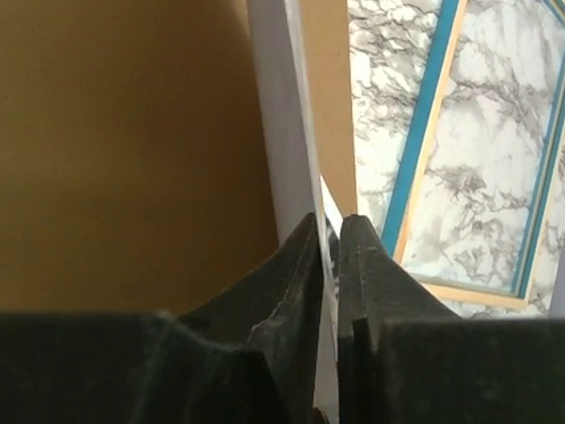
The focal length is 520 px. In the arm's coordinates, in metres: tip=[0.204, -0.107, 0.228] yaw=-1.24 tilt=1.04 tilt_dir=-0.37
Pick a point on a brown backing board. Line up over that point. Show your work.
Brown backing board: pixel (100, 168)
Going straight down, the gripper lands at: (68, 157)
Offset right in the picture ≈ 0.017 m
Offset up in the picture ≈ -0.008 m
Picture right, in the arm's axes = (cos(yaw), sin(yaw)) = (cos(-1.24), sin(-1.24)) = (0.325, -0.946)
Picture up, in the arm's axes = (-sin(yaw), cos(yaw)) = (0.946, 0.325)
Move = offset right * picture right + offset up * picture up = 0.017 * (0.325, -0.946) + (-0.008) * (0.946, 0.325) = (-0.002, -0.019) m
Goal = tip + move = (0.204, -0.107) + (-0.002, -0.019) = (0.202, -0.126) m
Length of the move = sqrt((-0.002)^2 + (-0.019)^2) = 0.019 m
Lined up already (within 0.02 m)? 0.019 < 0.02, so yes
